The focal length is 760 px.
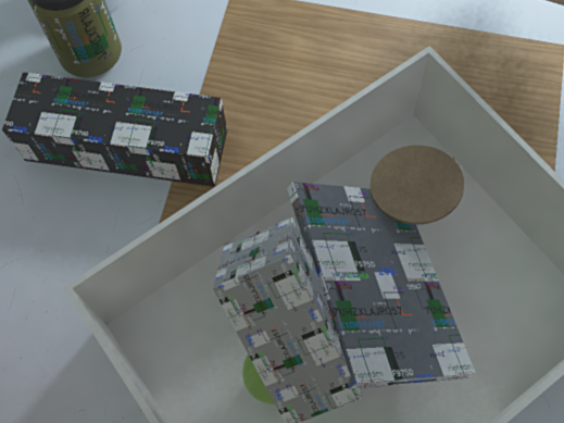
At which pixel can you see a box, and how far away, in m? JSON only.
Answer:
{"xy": [285, 321], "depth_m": 0.565}

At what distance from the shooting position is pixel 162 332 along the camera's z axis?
741 millimetres

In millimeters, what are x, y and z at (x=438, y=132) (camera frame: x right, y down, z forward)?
(166, -84, 800)

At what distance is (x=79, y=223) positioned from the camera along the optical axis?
793 millimetres

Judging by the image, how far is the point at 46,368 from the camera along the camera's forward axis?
735 mm

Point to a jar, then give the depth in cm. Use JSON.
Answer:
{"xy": [73, 13], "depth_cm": 75.8}

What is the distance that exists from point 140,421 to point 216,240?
0.182 metres

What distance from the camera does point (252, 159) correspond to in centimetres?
81.5

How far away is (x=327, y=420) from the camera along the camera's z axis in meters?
0.703

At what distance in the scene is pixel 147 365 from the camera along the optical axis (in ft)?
2.390

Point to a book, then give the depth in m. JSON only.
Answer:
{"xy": [378, 289], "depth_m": 0.640}

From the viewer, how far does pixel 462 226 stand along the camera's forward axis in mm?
774

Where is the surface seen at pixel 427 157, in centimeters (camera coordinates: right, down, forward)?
(13.7, -5.1, 71.3)

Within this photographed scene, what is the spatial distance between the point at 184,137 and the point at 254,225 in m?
0.115

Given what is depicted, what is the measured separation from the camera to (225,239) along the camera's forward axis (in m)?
0.767
